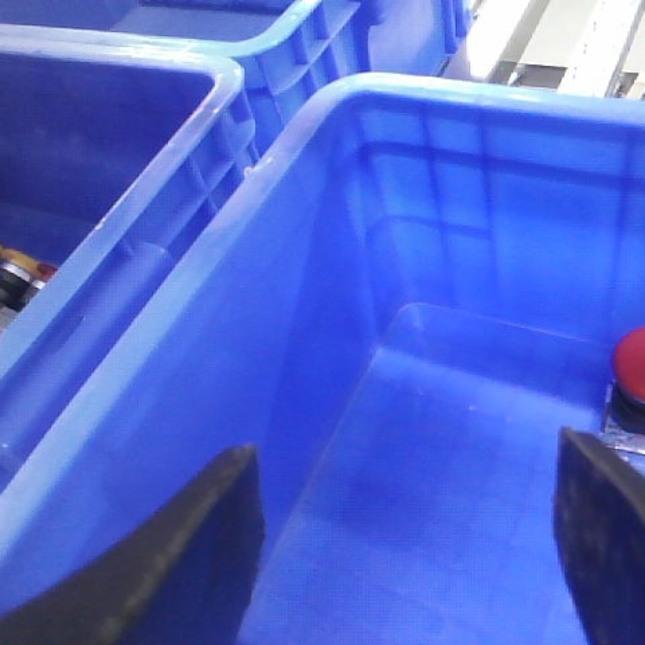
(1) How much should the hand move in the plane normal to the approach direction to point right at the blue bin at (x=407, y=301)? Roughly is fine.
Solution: The alignment correction needed for the blue bin at (x=407, y=301) in gripper coordinates is 0.01 m to the right and 0.07 m down.
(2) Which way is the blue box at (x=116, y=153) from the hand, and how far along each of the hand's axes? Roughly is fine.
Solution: Travel 0.17 m to the left, 0.02 m up and 0.32 m forward.
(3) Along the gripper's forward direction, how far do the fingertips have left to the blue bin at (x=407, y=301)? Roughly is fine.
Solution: Approximately 0.28 m.
